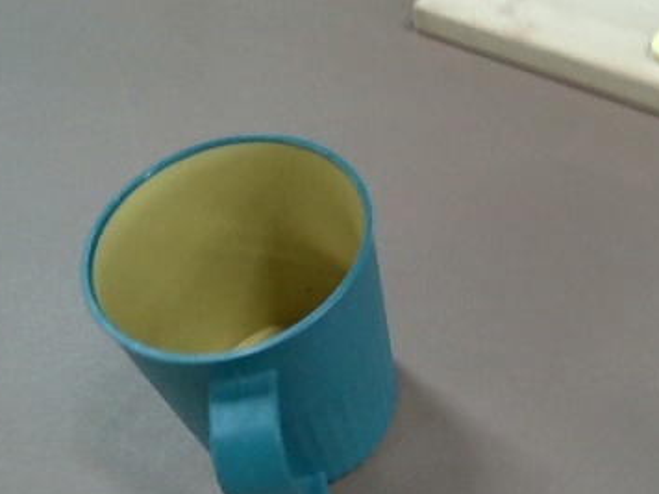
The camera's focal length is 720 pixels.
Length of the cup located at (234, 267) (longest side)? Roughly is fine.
approx. 12 cm
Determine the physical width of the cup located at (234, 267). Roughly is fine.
approx. 7 cm
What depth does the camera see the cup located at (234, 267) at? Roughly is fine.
approx. 25 cm
